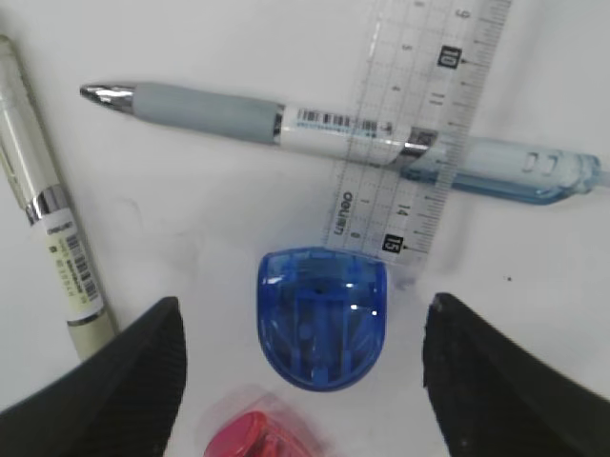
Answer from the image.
(1) depth of the blue pencil sharpener at (323, 317)
A) 13.2 centimeters B) 1.5 centimeters C) 3.1 centimeters D) 6.4 centimeters
Solution: A
(2) What is the depth value of point (74, 173)?
A) 23.2 centimeters B) 14.3 centimeters
Solution: B
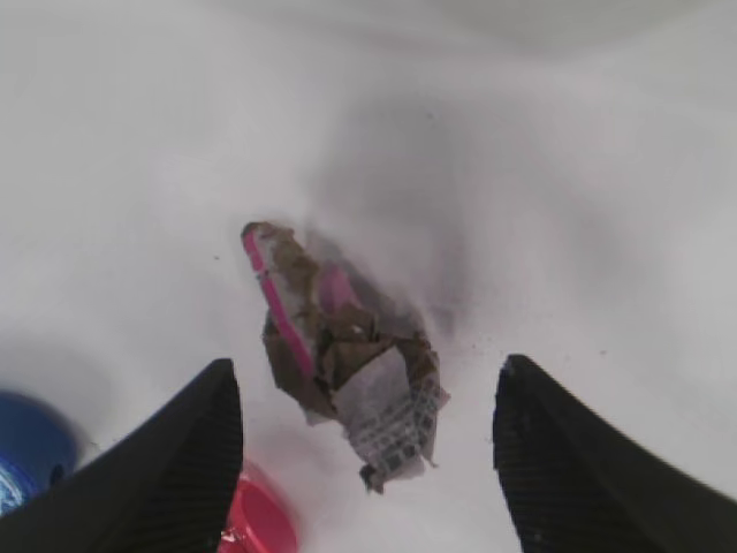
(3) depth of the paper at (346, 358)
A) 24.4 centimeters B) 11.8 centimeters
Solution: B
(4) What is the depth value of point (671, 285)?
A) 6.5 centimeters B) 30.3 centimeters C) 65.5 centimeters D) 14.0 centimeters
Solution: D
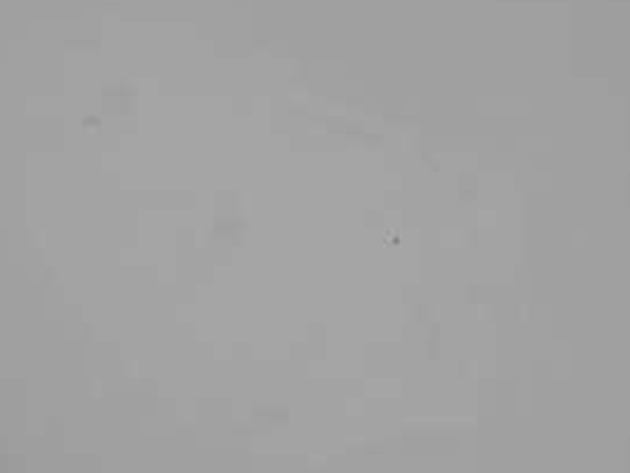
(5) depth of point (570, 215)
A) 69.6 centimeters B) 44.3 centimeters
Solution: B
(6) What is the depth value of point (565, 450)?
A) 6.3 centimeters B) 11.4 centimeters C) 37.5 centimeters D) 20.7 centimeters
Solution: C
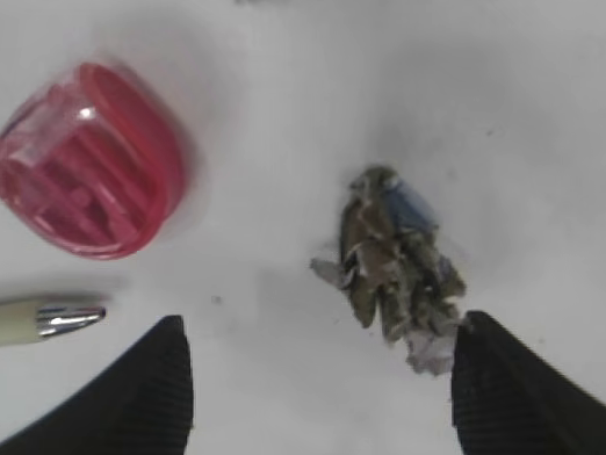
(7) depth of the pink sharpener at (86, 161)
A) 23.3 centimeters B) 13.1 centimeters
Solution: B
(8) What is the depth value of point (464, 154)?
A) 25.3 centimeters B) 13.7 centimeters
Solution: B
